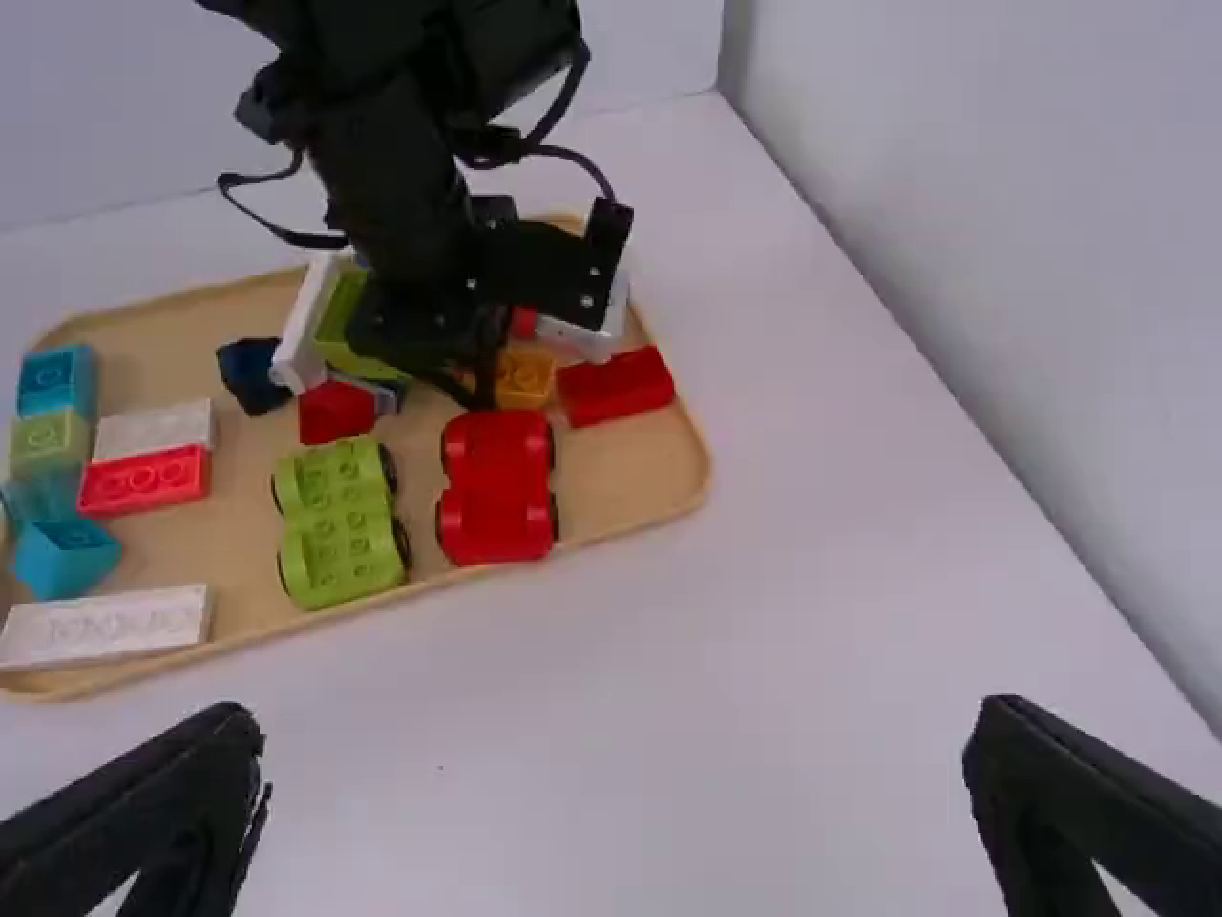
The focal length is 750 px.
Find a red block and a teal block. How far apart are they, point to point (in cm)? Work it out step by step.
Red block: at (176, 476), depth ≈ 41.2 cm
Teal block: at (58, 377), depth ≈ 44.6 cm
Difference across the image ≈ 10.9 cm
Depth difference = 44.6 - 41.2 = 3.4 cm
Total distance = √(difference across the image² + depth difference²) = √(10.9² + 3.4²) = 11.4 cm
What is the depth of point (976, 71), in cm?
41.5
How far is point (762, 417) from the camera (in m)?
0.46
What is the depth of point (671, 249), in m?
0.55
